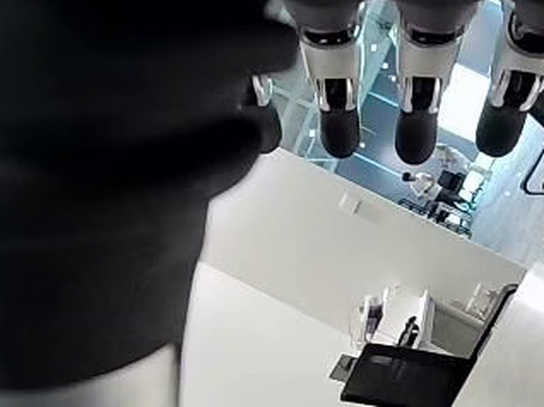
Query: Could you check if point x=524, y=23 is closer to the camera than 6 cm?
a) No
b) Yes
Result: a)
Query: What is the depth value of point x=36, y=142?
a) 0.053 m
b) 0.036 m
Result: a)
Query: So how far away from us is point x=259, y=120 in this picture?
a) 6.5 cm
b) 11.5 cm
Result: a)
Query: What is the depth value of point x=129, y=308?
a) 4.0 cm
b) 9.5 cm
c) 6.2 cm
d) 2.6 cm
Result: c)
